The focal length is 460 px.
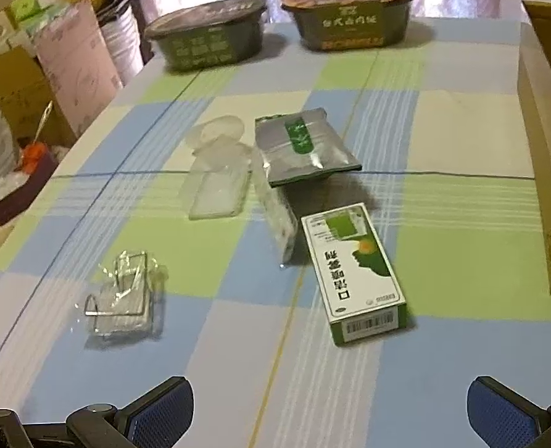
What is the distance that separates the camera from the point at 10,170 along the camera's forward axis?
1154 mm

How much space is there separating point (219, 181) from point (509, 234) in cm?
30.4

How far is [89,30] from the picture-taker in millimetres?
1387

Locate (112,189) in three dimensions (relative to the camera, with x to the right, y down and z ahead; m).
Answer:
(-0.203, -0.046, 0.550)

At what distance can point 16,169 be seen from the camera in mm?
1166

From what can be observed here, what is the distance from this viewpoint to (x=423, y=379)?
290 mm

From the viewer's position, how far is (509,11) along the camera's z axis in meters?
1.175

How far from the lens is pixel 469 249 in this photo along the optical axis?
0.363 m

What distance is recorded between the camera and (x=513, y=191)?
0.400 m

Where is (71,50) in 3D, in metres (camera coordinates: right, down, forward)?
(-0.652, -0.555, 1.287)

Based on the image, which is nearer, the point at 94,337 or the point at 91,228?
the point at 94,337

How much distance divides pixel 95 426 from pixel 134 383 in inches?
11.25

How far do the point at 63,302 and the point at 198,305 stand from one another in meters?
0.155

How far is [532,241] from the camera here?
0.353 metres

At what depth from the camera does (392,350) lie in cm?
31.3

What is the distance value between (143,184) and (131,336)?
8.63 inches

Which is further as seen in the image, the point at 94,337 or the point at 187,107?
the point at 187,107

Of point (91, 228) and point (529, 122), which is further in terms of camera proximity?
point (91, 228)

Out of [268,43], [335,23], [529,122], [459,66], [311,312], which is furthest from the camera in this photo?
[268,43]

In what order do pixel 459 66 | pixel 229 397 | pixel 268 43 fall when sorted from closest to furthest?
1. pixel 229 397
2. pixel 459 66
3. pixel 268 43

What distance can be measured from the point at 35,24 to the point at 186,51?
2.665 ft

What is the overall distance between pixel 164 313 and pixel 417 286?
0.700 feet

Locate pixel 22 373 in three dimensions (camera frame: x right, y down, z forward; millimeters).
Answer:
(-241, 131, 370)
